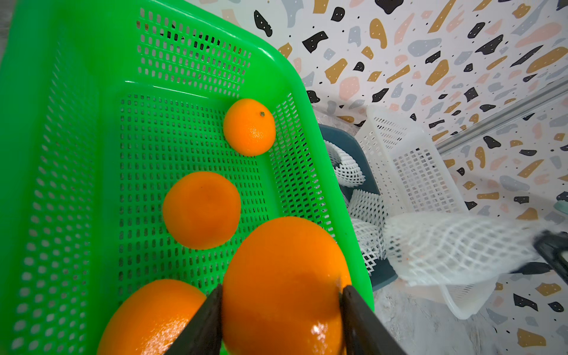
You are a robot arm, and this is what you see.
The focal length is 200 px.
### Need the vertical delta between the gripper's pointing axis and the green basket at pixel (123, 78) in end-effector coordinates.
Estimate: 3.4 in up.

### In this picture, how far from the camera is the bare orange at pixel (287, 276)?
The camera is 3.1 in from the bare orange at pixel (287, 276).

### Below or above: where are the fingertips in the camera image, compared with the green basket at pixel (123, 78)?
In the camera image, the fingertips are below the green basket at pixel (123, 78).

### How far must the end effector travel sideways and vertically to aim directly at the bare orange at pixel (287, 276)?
Needs 0.1 in to the right and 0.8 in up to point at the bare orange at pixel (287, 276).

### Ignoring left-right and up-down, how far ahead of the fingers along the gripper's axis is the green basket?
Approx. 7.8 in.

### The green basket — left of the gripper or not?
yes

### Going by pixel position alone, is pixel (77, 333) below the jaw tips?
Yes.

